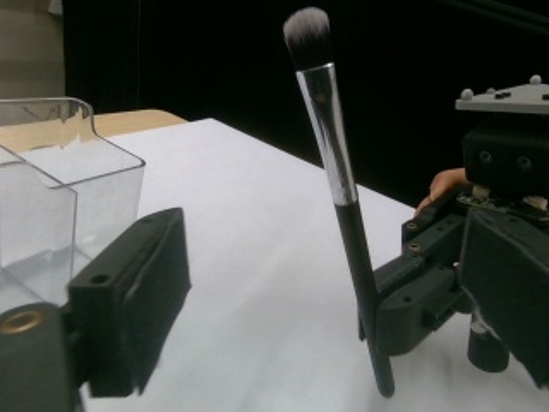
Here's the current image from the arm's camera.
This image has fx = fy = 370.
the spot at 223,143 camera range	51.7 cm
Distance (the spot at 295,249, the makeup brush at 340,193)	22.6 cm
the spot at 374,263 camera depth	35.2 cm
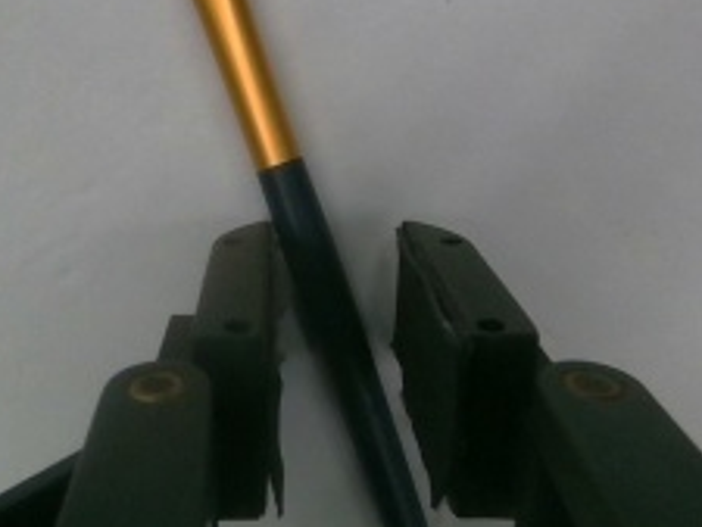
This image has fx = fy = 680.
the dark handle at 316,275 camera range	10.8 cm
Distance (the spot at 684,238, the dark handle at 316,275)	6.3 cm
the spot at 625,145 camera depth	11.7 cm
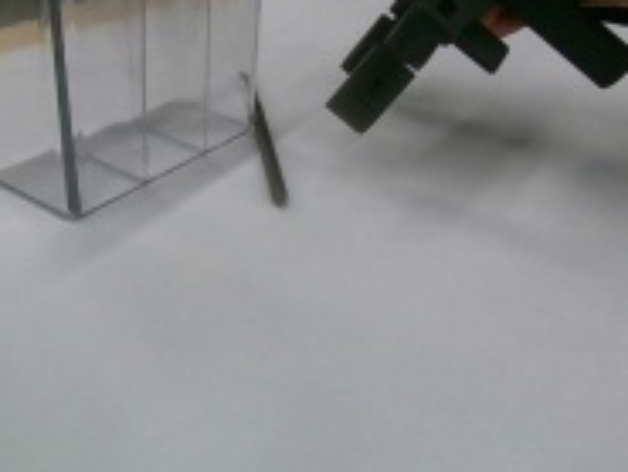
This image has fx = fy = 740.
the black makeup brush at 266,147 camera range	36.3 cm
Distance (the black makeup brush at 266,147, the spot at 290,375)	15.4 cm
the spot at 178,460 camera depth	20.4 cm
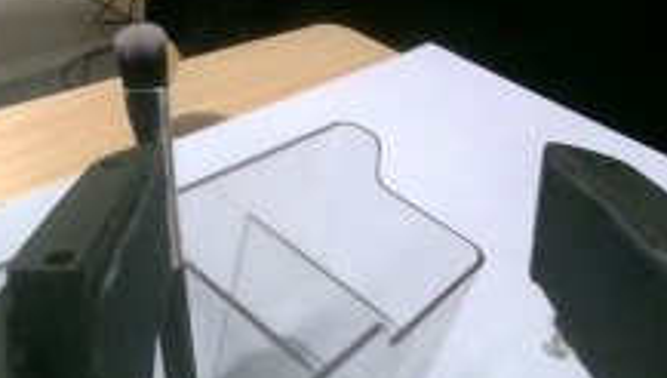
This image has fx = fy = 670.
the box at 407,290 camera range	22.0 cm
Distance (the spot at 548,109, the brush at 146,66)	44.9 cm
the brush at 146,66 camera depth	13.4 cm
